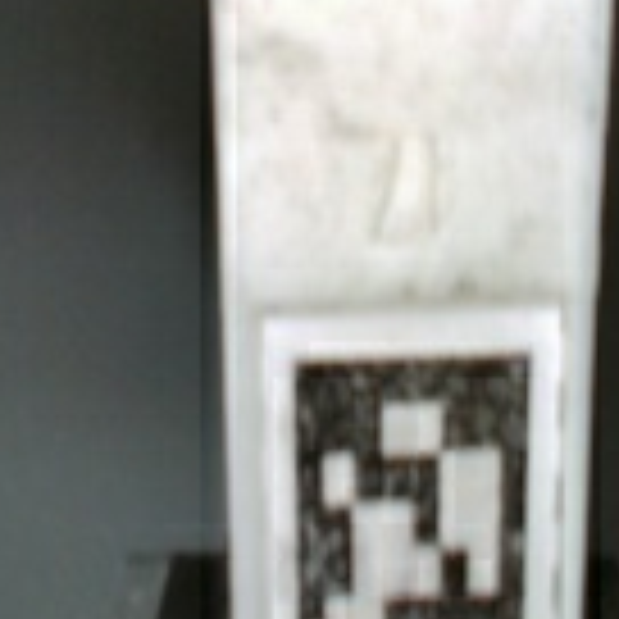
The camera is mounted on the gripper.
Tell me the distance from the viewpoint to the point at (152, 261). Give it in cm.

10.9 cm

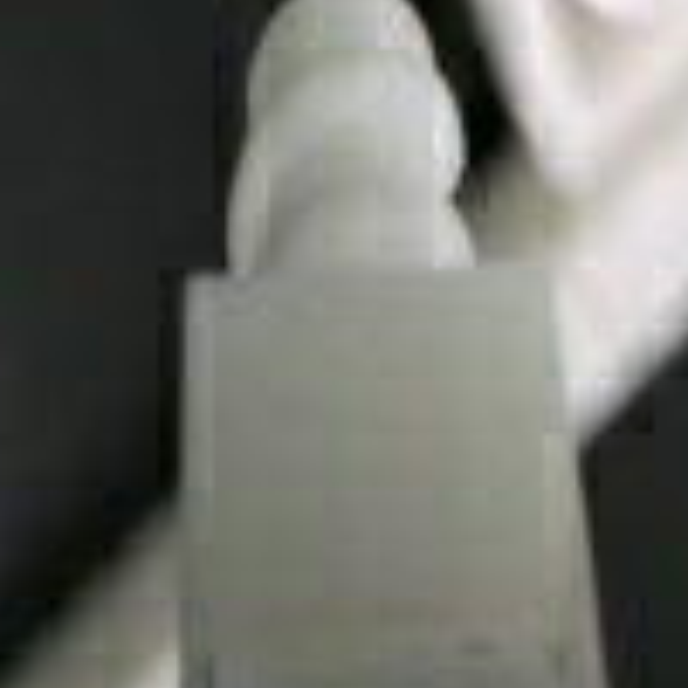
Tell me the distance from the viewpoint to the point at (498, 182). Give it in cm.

21.3 cm

